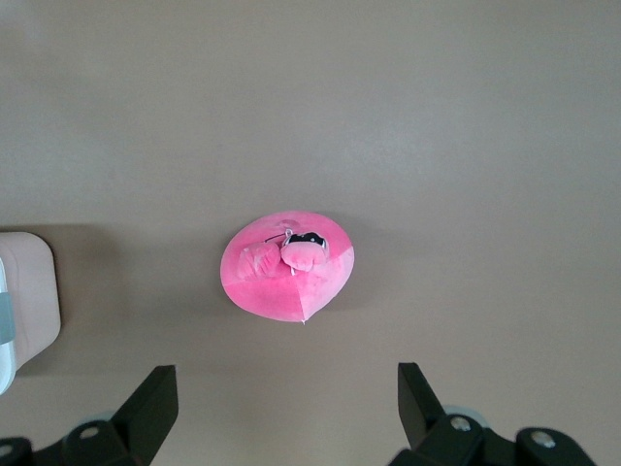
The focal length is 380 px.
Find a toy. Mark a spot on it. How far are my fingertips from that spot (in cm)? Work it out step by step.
Where the fingertips would meet: at (288, 371), depth ≈ 16.4 cm
Toy: at (287, 262), depth ≈ 43.8 cm
Ahead = object depth - fingertip depth = 43.8 - 16.4 = 27.4 cm
Right of the fingertips ≈ -1.8 cm
Down from the fingertips ≈ -2.7 cm
Straight-line distance = √(ahead² + right² + down²) = √(27.4² + (-1.8)² + (-2.7)²) = 27.6 cm
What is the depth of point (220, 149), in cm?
58.8
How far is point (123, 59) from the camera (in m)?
0.573
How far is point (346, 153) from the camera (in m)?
0.585
